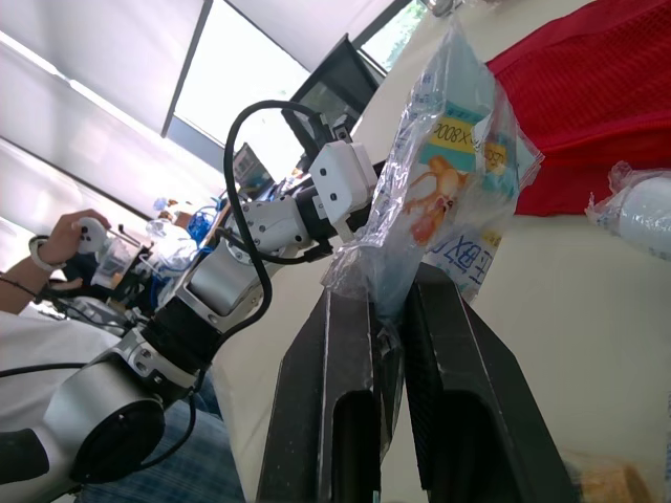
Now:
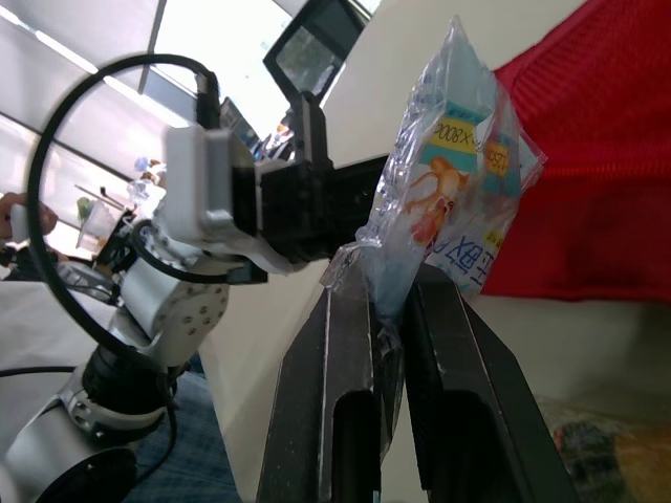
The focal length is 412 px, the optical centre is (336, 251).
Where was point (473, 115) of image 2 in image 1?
on the gripper
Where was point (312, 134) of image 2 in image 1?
moved
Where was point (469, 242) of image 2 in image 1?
on the gripper
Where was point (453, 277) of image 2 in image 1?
on the gripper
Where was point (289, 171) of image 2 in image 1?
moved
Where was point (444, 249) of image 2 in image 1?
on the gripper
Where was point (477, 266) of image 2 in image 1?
on the gripper
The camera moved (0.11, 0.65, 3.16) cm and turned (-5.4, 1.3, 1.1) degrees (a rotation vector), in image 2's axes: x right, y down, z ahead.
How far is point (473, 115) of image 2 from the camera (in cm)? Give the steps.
Match in image 1: it moves with the camera, so can't triangulate
Depth by eye ~ 8.3 cm
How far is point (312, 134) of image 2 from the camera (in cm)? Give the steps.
Match in image 1: it moved, so can't triangulate
Depth by eye ~ 20.1 cm
